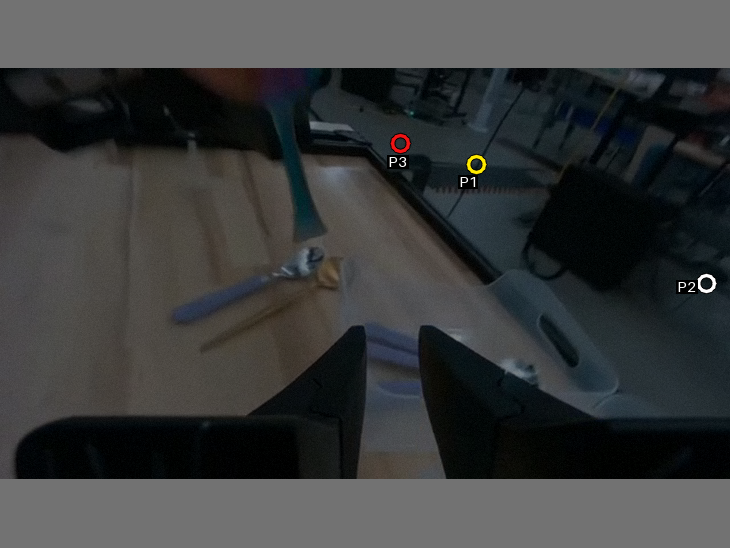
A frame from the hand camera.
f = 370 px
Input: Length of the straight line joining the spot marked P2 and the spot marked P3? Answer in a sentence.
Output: My estimate is 245 centimeters.
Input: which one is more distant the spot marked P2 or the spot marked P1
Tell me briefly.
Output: Looks like the spot marked P1.
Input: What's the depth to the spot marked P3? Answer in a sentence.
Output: I'd estimate 341 centimeters.
